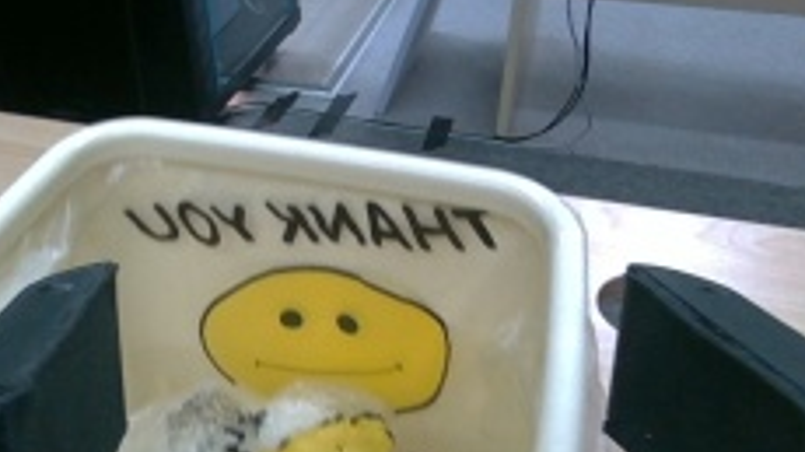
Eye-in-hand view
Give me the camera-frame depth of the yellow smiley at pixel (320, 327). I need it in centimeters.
26.5 cm
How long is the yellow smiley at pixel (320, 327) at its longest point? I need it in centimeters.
8.8 cm
